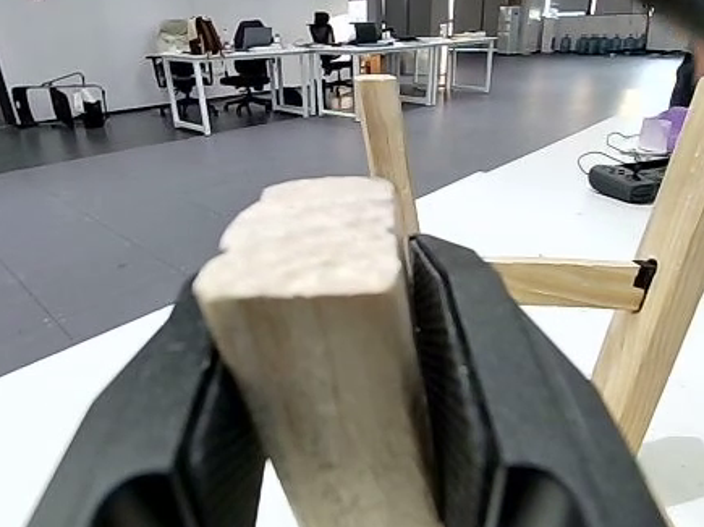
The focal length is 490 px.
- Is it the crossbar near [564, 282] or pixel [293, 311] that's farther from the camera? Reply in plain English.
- From the camera's viewpoint, the farther of the crossbar near [564, 282] and pixel [293, 311] is the crossbar near [564, 282].
